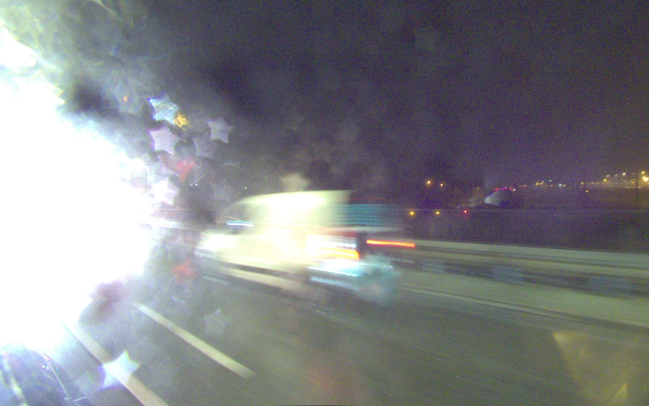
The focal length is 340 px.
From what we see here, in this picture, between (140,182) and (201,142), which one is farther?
(201,142)

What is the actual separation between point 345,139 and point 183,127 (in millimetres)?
2306

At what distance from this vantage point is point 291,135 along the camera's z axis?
4754 mm

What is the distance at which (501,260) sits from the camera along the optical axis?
17.9 feet

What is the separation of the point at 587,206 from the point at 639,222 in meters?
0.84

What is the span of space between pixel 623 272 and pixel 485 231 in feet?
13.3

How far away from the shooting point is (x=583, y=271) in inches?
196

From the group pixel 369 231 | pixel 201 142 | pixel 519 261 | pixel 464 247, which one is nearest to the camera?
pixel 369 231

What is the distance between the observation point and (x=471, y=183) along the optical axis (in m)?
54.7

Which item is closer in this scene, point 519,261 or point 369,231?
point 369,231

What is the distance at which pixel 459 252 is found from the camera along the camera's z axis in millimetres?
5947

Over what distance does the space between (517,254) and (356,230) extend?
297cm

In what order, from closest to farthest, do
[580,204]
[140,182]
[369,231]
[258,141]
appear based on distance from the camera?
[369,231], [580,204], [140,182], [258,141]

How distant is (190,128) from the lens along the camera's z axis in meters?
2.75

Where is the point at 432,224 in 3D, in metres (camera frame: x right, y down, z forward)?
(1.67, 0.33, 4.96)

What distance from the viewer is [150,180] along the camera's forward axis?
189 ft

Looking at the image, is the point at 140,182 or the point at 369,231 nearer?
the point at 369,231

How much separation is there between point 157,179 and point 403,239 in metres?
60.8

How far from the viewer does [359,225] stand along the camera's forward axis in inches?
161

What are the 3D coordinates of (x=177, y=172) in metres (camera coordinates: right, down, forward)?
(-25.44, -5.10, 60.28)

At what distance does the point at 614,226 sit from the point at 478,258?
3.45m

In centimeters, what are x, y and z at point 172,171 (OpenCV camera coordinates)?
(-2678, -540, 6135)

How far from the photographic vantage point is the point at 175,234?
57.4 ft
